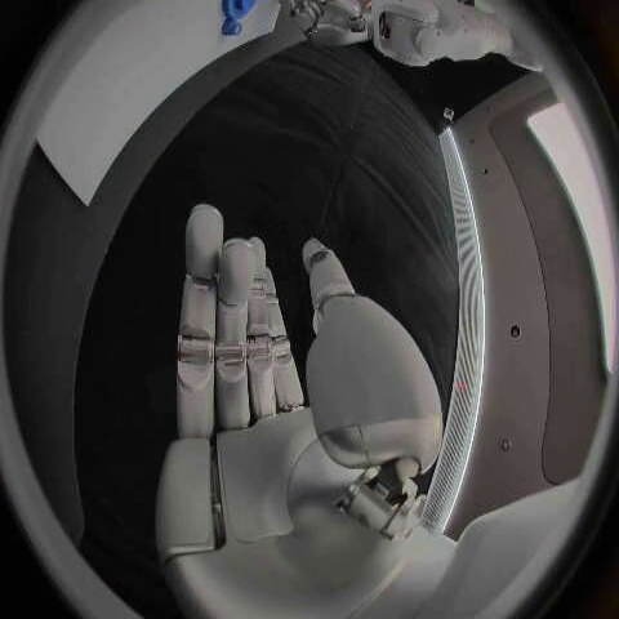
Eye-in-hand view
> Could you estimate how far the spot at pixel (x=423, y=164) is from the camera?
118.5 cm
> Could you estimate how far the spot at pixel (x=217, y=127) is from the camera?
49.3 cm
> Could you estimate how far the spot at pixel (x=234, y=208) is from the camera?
51.7 cm
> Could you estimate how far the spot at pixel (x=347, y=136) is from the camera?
79.0 cm
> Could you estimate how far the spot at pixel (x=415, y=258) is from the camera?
88.8 cm
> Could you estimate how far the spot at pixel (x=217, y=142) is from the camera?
49.5 cm
